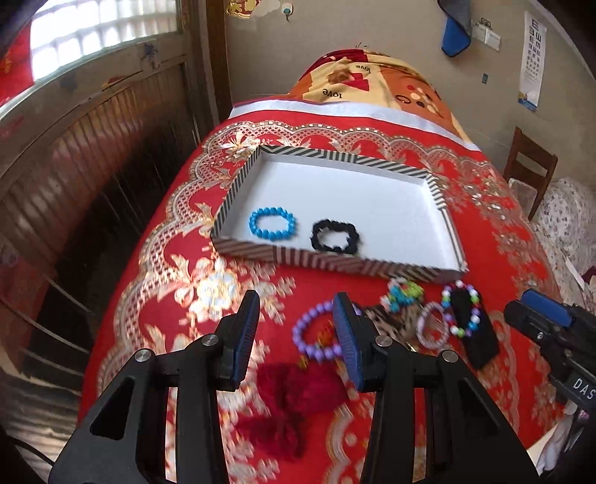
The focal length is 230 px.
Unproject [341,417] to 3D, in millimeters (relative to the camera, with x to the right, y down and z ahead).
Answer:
(45, 168, 174)

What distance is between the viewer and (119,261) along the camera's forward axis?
0.38 metres

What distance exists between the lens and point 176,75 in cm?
44.4

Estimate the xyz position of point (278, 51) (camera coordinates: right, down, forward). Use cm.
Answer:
(-6.0, -68.4, 60.2)

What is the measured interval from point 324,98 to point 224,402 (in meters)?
0.64

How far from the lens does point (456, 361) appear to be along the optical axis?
2.38 inches

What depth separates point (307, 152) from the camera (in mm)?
395

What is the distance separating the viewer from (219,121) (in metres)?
0.74

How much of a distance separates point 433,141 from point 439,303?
0.43m

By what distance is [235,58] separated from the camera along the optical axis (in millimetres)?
623

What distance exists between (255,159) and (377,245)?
253 mm

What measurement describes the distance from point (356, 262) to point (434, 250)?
15.0cm

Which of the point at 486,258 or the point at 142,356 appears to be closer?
the point at 142,356

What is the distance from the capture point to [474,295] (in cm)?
21.7

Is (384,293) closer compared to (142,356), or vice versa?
(142,356)

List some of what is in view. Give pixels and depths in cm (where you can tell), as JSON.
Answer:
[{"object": "red-clothed counter", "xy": [156, 305], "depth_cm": 24.0}, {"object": "black scrunchie", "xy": [335, 236], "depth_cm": 30.8}, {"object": "blue bracelet", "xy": [271, 228]}, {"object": "purple bead bracelet", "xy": [317, 333]}]

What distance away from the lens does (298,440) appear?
15.6 cm

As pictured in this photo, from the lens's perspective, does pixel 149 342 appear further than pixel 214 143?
No
